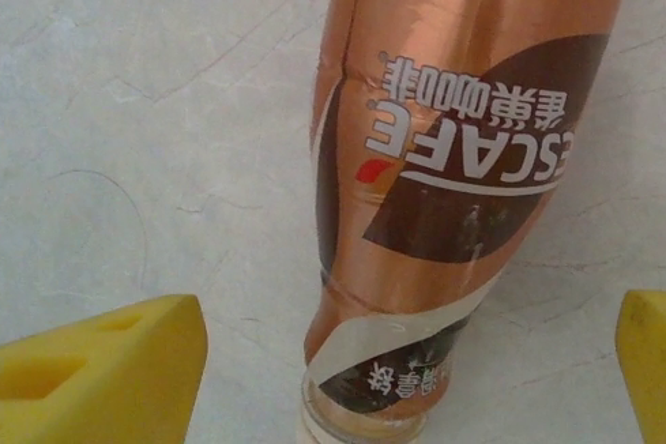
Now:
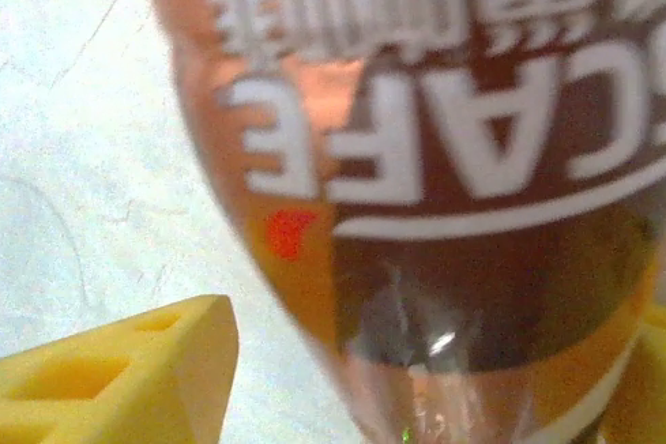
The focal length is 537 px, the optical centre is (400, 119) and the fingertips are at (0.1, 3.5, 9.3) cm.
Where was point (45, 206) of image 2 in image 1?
[121, 195]
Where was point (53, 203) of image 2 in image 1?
[130, 194]
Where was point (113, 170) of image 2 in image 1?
[198, 172]
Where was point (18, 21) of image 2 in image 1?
[139, 47]
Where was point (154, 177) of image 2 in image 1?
[237, 179]
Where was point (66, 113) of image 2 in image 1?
[165, 122]
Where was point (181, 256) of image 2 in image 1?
[247, 244]
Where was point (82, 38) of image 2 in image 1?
[197, 69]
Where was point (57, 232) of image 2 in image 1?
[126, 218]
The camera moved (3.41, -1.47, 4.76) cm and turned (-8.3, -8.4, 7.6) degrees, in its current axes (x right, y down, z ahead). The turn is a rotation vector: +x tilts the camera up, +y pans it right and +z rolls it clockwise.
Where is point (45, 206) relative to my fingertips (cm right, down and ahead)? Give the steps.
Match in image 1: (121, 195)
Lens distortion: small
Without the rotation = (121, 195) rotated by (8.3, 8.4, -7.6) degrees = (224, 143)
Shift in x = 224 - 45 = 179 px
Pixels from centre = 224 - 400 = -176 px
Depth = (focal length * move right - pixels from centre * move ahead) / shift = (537 * 3.41 - (-176) * 4.76) / 179 = (1831.17 - (-837.76)) / 179 = 2668.93 / 179 = 14.9 cm
Right of the camera ~ -10.0 cm
Down from the camera ~ 2.5 cm
From the fingertips = (right, down, depth) - fingertips = (-10.0, 2.5, 14.9) - (0.1, 3.5, 9.3) = (-10.1, -1.0, 5.6) cm
Between the fingers? no
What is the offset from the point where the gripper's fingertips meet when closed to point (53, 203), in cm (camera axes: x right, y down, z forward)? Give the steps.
Match in image 1: (130, 194)
Lens distortion: small
Without the rotation = (130, 194) rotated by (8.3, 8.4, -7.6) degrees = (231, 141)
Shift in x = 231 - 53 = 178 px
Pixels from centre = 231 - 400 = -169 px
Depth = (focal length * move right - pixels from centre * move ahead) / shift = (537 * 3.41 - (-169) * 4.76) / 178 = (1831.17 - (-804.44)) / 178 = 2635.61 / 178 = 14.8 cm
Right of the camera ~ -9.7 cm
Down from the camera ~ 2.4 cm
From the fingertips = (right, down, depth) - fingertips = (-9.7, 2.4, 14.8) - (0.1, 3.5, 9.3) = (-9.8, -1.1, 5.5) cm
Between the fingers? no
